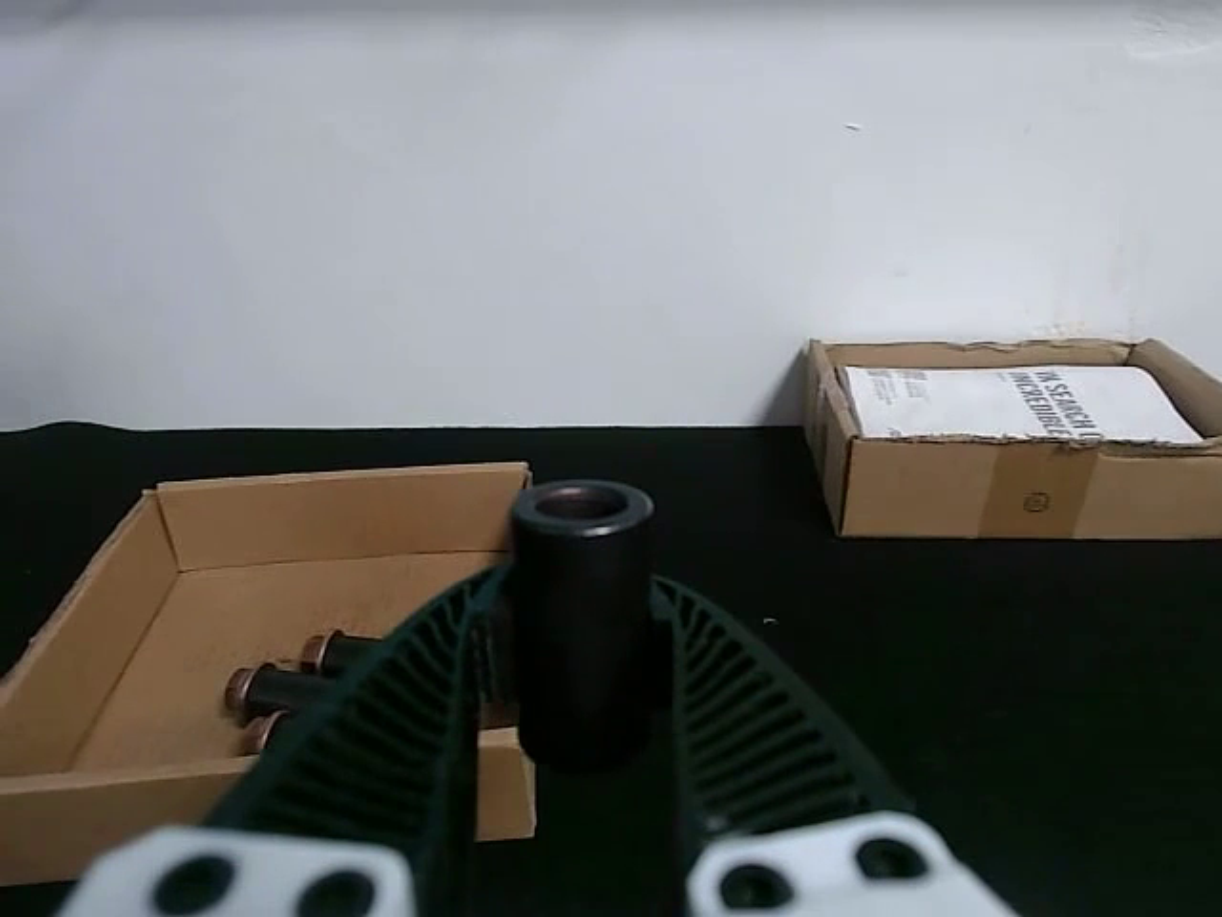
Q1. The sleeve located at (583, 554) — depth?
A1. The sleeve located at (583, 554) sits 11.3 centimetres from the camera.

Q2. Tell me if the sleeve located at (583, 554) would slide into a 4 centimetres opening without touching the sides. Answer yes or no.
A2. Yes.

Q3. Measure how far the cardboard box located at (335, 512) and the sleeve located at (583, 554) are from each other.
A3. The actual distance between the cardboard box located at (335, 512) and the sleeve located at (583, 554) is close to 27.7 centimetres.

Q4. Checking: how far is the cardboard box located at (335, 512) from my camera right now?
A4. The cardboard box located at (335, 512) has a depth from the camera of 36.7 centimetres.

